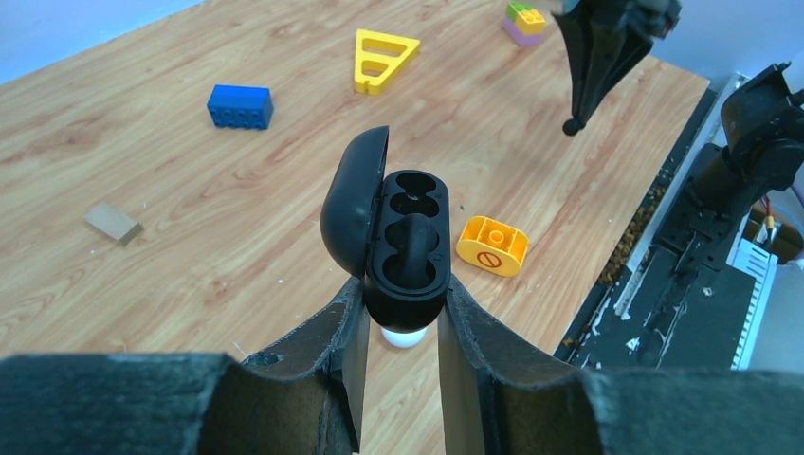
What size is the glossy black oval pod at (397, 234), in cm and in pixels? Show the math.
Actual size ≈ 5.4 cm
Edge pixels: (344, 154), (443, 303)
Size in pixels = √((443 - 344)² + (303 - 154)²) = 179 px
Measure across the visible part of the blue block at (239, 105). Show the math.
Actual size ≈ 4.8 cm
Edge pixels: (238, 127), (240, 86)
Size in pixels = √((240 - 238)² + (127 - 86)²) = 41 px
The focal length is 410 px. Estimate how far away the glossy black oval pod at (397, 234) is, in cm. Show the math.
Depth = focal length · actual size / size in pixels = 410 · 5.4 / 179 = 12.4 cm
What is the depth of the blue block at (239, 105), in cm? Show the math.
Depth = focal length · actual size / size in pixels = 410 · 4.8 / 41 = 48.0 cm
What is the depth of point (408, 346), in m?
0.347
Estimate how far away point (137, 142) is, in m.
0.467
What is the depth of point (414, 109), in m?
0.534
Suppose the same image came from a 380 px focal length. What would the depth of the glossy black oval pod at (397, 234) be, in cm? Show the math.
Depth = focal length · actual size / size in pixels = 380 · 5.4 / 179 = 11.5 cm
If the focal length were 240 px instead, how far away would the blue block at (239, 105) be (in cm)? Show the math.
Depth = focal length · actual size / size in pixels = 240 · 4.8 / 41 = 28.1 cm
